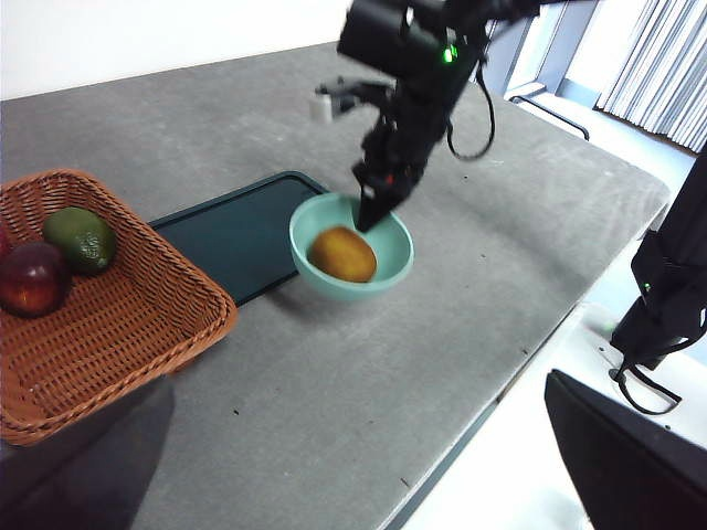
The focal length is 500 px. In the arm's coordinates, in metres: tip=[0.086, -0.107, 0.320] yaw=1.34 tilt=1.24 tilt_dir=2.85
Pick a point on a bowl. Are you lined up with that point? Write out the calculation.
Bowl: at (380, 281)
Where the gripper would land if it went straight down: below the picture
Error right in the picture ~ 0.058 m
Error up in the picture ~ 0.313 m
Picture right, in the arm's axes = (cos(yaw), sin(yaw)) = (cos(1.34), sin(1.34)) = (0.229, 0.973)
Picture up, in the arm's axes = (-sin(yaw), cos(yaw)) = (-0.973, 0.229)
Move = error right * picture right + error up * picture up = 0.058 * (0.229, 0.973) + 0.313 * (-0.973, 0.229) = (-0.291, 0.128) m
Target = tip + move = (0.086, -0.107) + (-0.291, 0.128) = (-0.205, 0.021) m
Distance to move = sqrt((-0.291)**2 + 0.128**2) = 0.318 m
Lined up (within 0.02 m)? 0.318 >= 0.02, so no
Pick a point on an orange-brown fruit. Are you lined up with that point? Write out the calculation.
Orange-brown fruit: at (343, 255)
Where the gripper would land if it went straight down: below the picture
Error right in the picture ~ 0.017 m
Error up in the picture ~ 0.329 m
Picture right, in the arm's axes = (cos(yaw), sin(yaw)) = (cos(1.34), sin(1.34)) = (0.229, 0.973)
Picture up, in the arm's axes = (-sin(yaw), cos(yaw)) = (-0.973, 0.229)
Move = error right * picture right + error up * picture up = 0.017 * (0.229, 0.973) + 0.329 * (-0.973, 0.229) = (-0.316, 0.092) m
Target = tip + move = (0.086, -0.107) + (-0.316, 0.092) = (-0.230, -0.015) m
Distance to move = sqrt((-0.316)**2 + 0.092**2) = 0.329 m
Lined up (within 0.02 m)? 0.329 >= 0.02, so no
